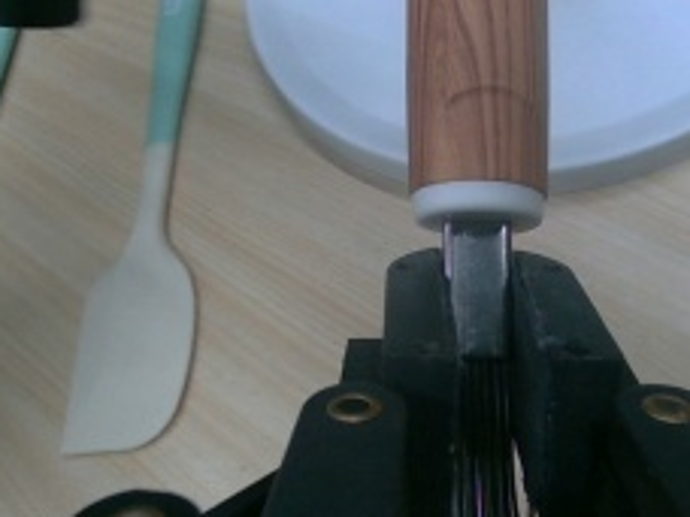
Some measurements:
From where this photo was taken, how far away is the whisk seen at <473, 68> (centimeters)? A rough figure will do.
8
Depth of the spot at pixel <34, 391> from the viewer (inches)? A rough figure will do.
9
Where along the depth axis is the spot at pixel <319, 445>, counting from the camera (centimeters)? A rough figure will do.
6
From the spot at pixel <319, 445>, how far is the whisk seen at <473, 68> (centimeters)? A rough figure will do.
5
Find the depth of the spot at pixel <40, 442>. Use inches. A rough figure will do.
8
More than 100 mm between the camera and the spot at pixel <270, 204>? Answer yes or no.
yes
